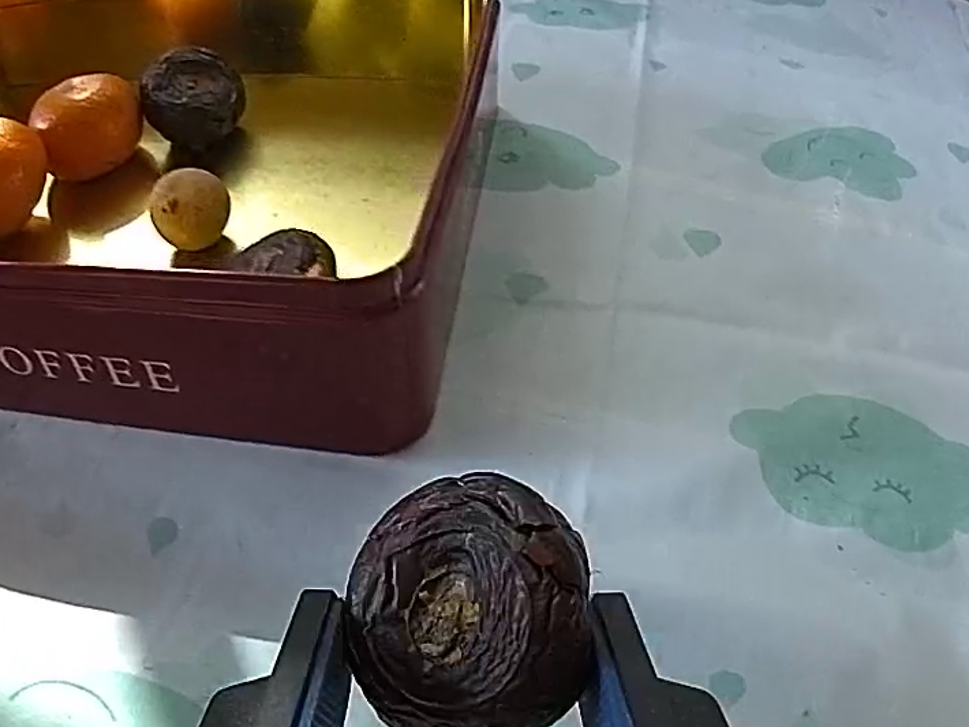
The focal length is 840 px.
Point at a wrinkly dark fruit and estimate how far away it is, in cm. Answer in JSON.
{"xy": [189, 89], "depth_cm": 26.5}
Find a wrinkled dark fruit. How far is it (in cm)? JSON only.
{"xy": [468, 643], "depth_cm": 10.4}
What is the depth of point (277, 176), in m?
0.268
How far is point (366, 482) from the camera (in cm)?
18.9
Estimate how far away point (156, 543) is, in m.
0.177
